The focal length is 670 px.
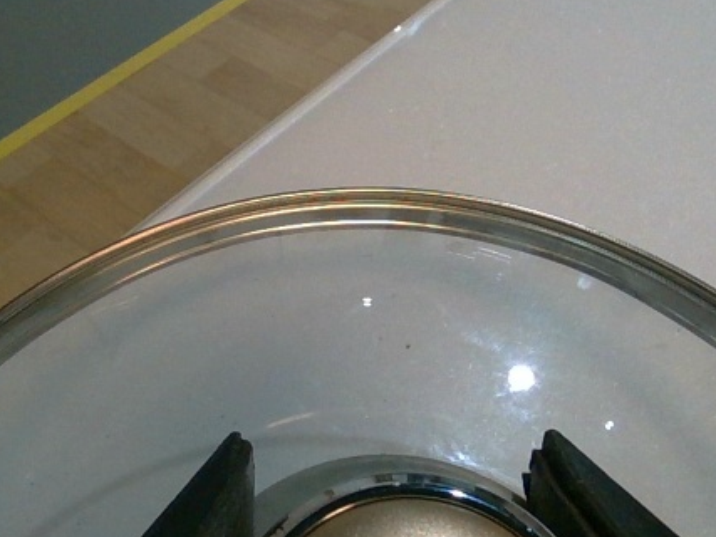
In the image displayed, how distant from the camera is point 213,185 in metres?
0.298

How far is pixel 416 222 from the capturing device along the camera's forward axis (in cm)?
18.7

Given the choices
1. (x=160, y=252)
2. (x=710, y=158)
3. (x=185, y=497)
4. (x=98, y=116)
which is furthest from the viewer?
(x=98, y=116)

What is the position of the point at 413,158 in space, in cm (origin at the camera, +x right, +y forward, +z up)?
(2.5, 30.8, 4.9)

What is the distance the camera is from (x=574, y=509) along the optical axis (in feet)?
0.265

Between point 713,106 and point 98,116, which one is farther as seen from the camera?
point 98,116

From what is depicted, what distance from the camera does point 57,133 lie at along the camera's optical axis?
1.572 metres

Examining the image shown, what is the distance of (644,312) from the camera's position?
0.592 feet

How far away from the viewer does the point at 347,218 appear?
0.617ft

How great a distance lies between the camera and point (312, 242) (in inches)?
7.49

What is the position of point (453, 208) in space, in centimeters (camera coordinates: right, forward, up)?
(2.6, 18.5, 1.6)

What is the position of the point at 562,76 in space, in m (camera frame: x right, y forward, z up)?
(0.102, 0.347, 0.096)

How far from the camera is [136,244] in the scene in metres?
0.171

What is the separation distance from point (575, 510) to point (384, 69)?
0.986ft

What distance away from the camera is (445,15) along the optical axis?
38.0 centimetres

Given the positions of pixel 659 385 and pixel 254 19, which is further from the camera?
pixel 254 19

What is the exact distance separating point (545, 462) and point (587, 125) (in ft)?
0.867

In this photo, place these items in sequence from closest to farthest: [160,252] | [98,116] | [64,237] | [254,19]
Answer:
1. [160,252]
2. [64,237]
3. [98,116]
4. [254,19]

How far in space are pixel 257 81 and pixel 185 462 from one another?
162.4 cm

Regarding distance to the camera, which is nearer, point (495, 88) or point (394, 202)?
point (394, 202)

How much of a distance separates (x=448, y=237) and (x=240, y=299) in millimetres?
60

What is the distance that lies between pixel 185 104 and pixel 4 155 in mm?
435
